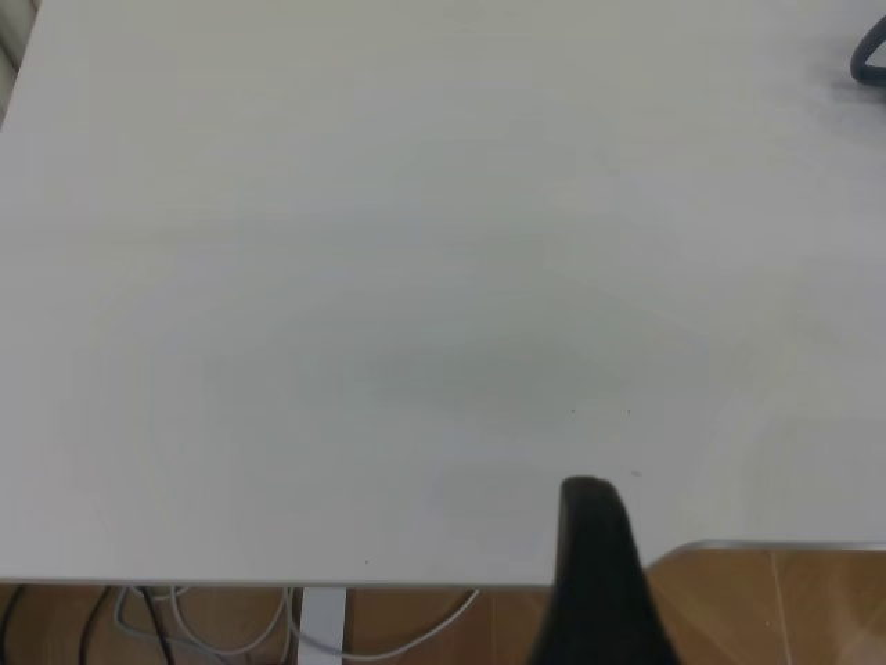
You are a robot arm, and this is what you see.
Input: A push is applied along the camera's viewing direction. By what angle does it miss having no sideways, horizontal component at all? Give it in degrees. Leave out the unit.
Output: 26
